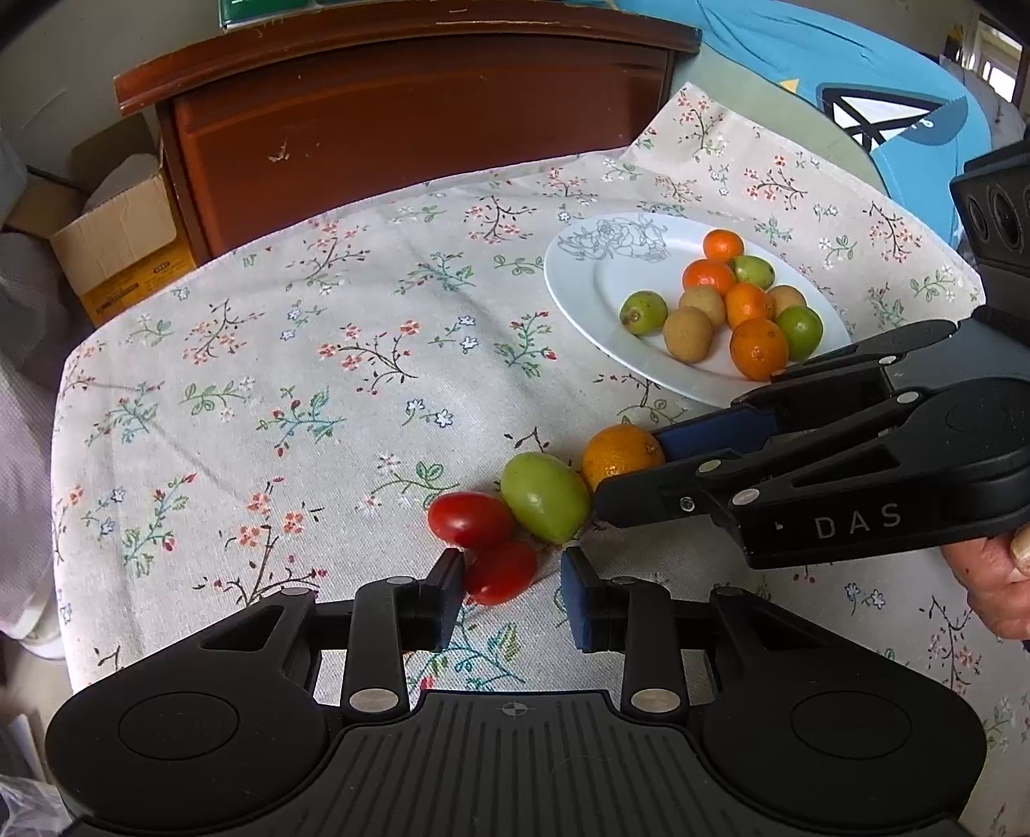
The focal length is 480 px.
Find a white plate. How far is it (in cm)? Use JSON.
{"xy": [602, 257], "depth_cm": 29.0}
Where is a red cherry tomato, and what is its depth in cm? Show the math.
Pixel: (463, 518)
Edge pixels: (427, 520), (514, 520)
Size in pixels = 514 − 427 = 87 px
Real size ≈ 3.1 cm
Depth = focal length × real size ÷ size in pixels = 480 × 3.1 ÷ 87 = 17.1 cm
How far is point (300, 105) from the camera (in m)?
0.230
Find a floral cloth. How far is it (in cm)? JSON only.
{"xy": [266, 428], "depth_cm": 20.4}
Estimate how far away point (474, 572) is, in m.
0.158
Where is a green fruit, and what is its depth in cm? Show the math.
Pixel: (545, 495)
Edge pixels: (506, 465), (582, 525)
Size in pixels = √((582 − 506)² + (525 − 465)²) = 97 px
Real size ≈ 3.6 cm
Depth = focal length × real size ÷ size in pixels = 480 × 3.6 ÷ 97 = 17.8 cm
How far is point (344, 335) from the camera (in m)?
0.245
